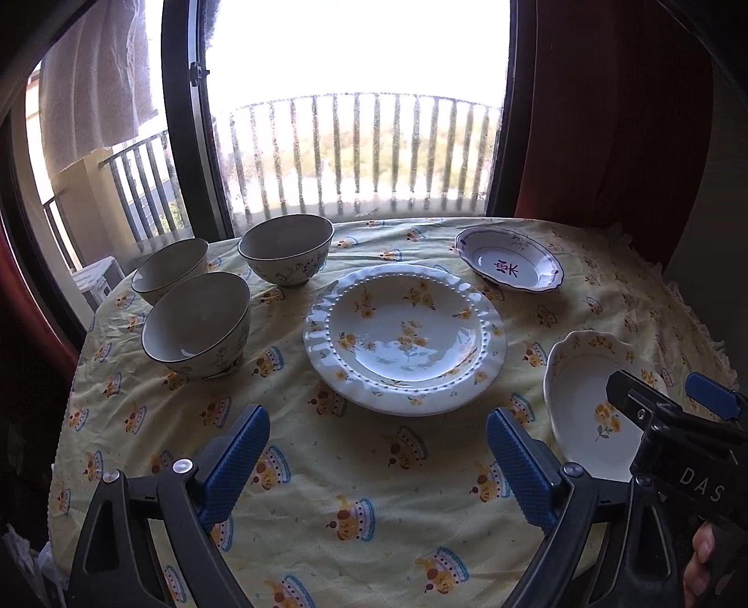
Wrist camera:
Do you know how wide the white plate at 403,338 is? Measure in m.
roughly 0.199 m
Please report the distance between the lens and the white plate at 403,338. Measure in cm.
Around 30.9 cm.
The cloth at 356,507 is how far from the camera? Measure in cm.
19.1 cm or so.
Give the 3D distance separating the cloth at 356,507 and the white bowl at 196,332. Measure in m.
It's about 0.238 m.
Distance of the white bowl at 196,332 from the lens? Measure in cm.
I'd say 26.9 cm.
